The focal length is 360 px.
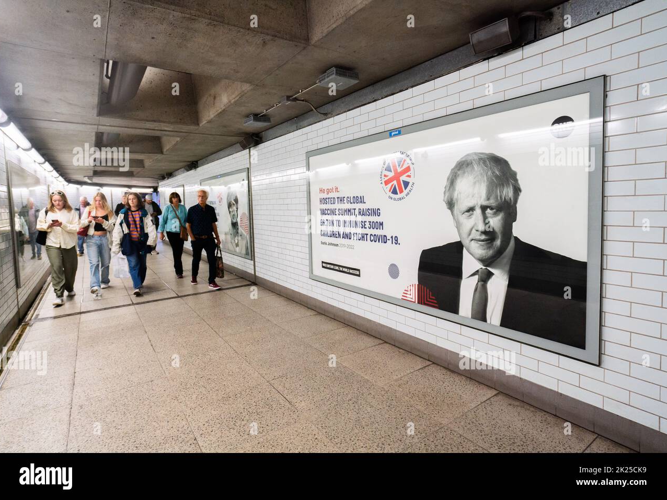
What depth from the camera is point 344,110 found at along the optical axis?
440cm

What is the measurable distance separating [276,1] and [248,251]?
500 cm

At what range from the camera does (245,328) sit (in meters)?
4.40

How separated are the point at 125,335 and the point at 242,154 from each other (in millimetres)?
4189

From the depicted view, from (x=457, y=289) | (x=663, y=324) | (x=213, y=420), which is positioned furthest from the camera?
(x=457, y=289)

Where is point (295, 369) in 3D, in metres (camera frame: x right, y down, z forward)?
(-0.36, 1.10, 3.29)

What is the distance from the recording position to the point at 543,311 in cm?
251

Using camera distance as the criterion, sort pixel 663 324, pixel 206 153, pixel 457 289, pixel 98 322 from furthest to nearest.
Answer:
pixel 206 153 > pixel 98 322 > pixel 457 289 > pixel 663 324

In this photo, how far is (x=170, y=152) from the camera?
8127 millimetres

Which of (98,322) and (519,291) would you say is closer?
(519,291)

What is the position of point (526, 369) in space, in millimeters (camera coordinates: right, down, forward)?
(1436, 893, 2651)

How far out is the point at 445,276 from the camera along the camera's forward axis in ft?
10.6

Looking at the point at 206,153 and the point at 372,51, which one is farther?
the point at 206,153

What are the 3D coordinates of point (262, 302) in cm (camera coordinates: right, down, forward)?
(-113, 84, 562)

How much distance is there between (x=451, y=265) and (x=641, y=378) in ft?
4.76

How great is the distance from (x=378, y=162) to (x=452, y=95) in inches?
40.9

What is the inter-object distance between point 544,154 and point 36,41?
3.98 m

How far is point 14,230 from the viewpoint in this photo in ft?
16.6

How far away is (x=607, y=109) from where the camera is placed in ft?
7.05

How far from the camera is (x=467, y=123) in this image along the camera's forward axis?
294 centimetres

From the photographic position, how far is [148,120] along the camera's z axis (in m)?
5.24

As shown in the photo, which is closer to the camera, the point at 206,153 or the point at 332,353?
the point at 332,353

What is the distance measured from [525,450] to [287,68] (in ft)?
12.1
